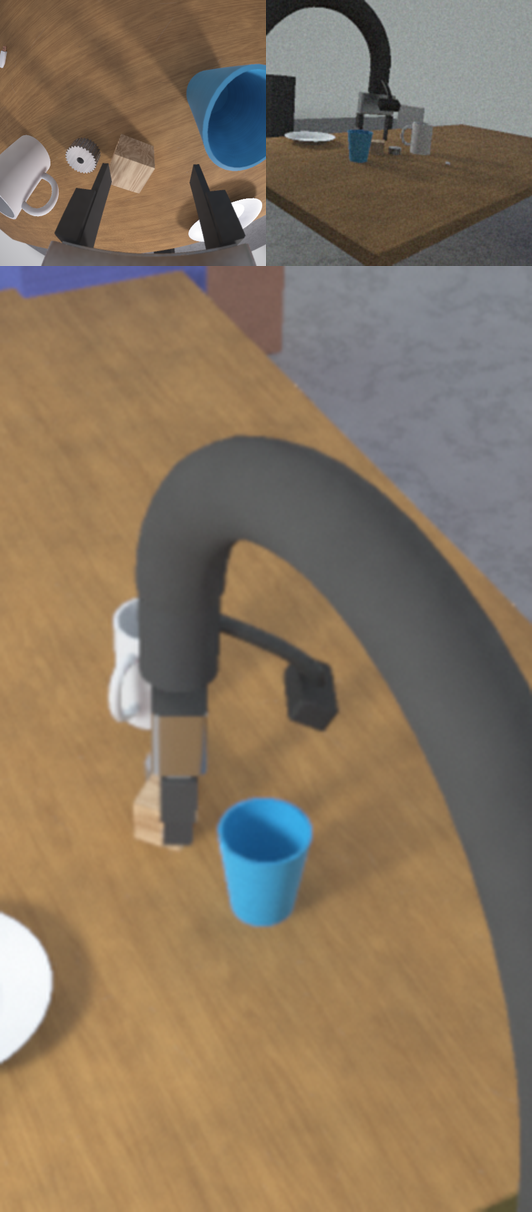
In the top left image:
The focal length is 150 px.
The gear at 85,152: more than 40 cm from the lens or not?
No.
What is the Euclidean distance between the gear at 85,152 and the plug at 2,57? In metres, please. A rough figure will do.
They're about 0.18 m apart.
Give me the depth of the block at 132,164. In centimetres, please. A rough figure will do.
Around 14 cm.
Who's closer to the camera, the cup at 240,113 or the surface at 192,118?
Closer: the cup at 240,113
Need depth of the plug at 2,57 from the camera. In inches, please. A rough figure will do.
It's 5 in away.
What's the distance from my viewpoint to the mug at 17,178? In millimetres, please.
Roughly 138 mm.
